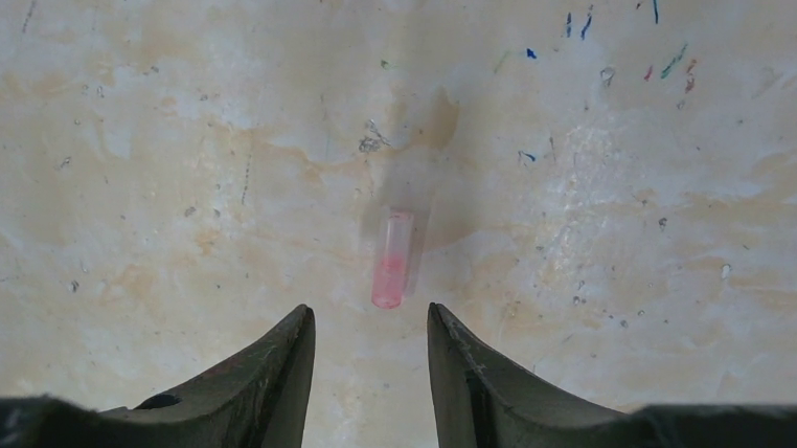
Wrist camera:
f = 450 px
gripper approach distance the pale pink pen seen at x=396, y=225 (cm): 4.4
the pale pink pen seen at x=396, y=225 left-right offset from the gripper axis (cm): right 1.0
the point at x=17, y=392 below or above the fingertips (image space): below
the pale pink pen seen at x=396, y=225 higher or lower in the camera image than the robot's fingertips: higher
